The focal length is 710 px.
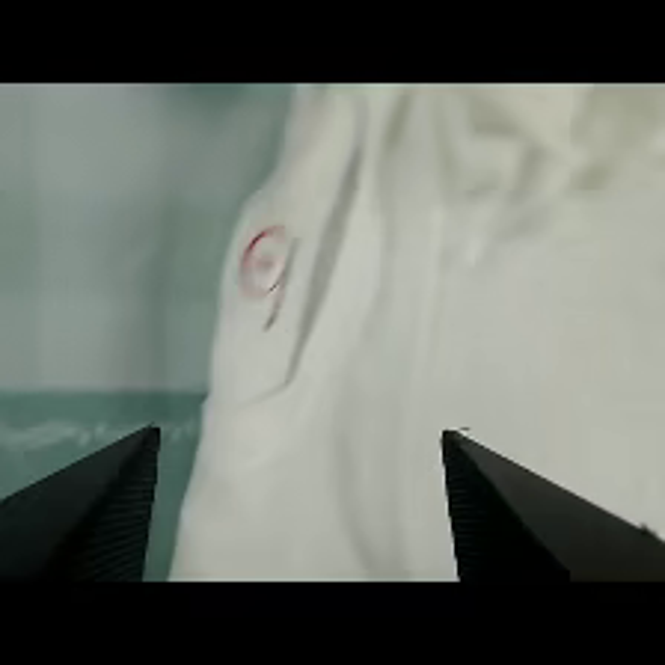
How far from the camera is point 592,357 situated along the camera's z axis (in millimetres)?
370

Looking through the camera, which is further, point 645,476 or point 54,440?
point 645,476

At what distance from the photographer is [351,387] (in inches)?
12.24

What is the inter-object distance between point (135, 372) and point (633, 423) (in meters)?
0.287

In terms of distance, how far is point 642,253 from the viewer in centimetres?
35.8

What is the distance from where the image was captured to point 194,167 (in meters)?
0.248

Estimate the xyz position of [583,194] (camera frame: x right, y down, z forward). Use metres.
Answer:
(0.126, -0.069, 0.328)

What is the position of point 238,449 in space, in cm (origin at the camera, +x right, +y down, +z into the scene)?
(-2.9, 4.4, 29.7)

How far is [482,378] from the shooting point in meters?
0.342

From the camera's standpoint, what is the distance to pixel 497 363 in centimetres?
34.3

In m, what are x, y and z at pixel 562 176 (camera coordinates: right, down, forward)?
(0.113, -0.075, 0.319)

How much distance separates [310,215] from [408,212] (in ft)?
0.145

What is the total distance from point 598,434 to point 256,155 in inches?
10.07

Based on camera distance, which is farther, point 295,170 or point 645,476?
point 645,476

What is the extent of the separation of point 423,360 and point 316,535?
3.78 inches

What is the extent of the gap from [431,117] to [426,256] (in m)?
0.057

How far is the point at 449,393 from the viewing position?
1.105ft

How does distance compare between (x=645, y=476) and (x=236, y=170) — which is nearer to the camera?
(x=236, y=170)

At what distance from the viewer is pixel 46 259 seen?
0.238m

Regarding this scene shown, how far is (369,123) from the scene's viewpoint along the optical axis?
10.63 inches

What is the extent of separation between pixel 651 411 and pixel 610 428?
31 millimetres
